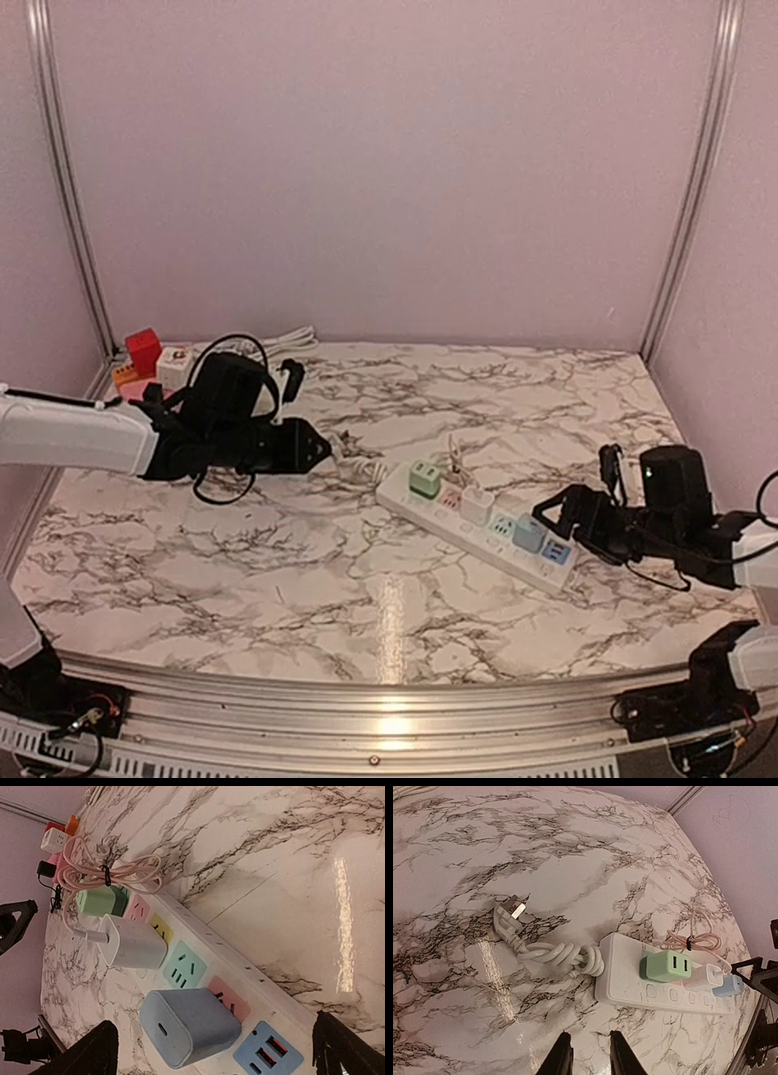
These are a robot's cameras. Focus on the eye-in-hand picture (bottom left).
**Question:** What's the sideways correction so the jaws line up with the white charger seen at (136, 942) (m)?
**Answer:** Probably 0.053 metres left.

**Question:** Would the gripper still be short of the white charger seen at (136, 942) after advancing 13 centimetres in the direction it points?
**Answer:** No

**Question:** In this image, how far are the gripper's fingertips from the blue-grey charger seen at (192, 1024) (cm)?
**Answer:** roughly 1.6 centimetres

